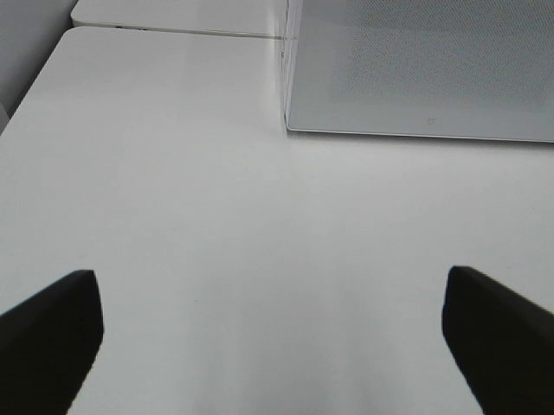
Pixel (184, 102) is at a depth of 56 cm.
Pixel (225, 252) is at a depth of 41 cm.
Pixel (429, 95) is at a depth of 46 cm.
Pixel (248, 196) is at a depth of 45 cm.
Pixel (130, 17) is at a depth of 70 cm.
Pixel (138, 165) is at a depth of 48 cm.
